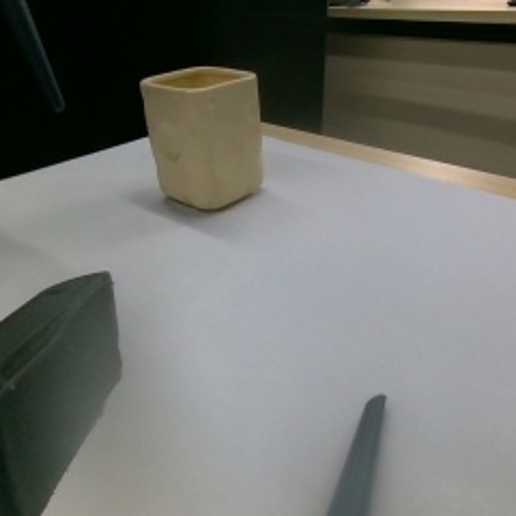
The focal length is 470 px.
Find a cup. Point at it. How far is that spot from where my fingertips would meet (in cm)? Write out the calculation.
Where the fingertips would meet: pixel (334, 284), depth: about 11.2 cm
Cup: pixel (203, 136), depth: about 38.2 cm
Ahead = object depth - fingertip depth = 38.2 - 11.2 = 27.0 cm
Right of the fingertips: about -8.6 cm
Down from the fingertips: about -10.5 cm
Total distance = sqrt(ahead^2 + right^2 + down^2) = sqrt(27.0^2 + (-8.6)^2 + (-10.5)^2) = 30.2 cm
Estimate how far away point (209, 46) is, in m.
1.052
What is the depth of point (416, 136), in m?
1.589
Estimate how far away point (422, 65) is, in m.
1.470
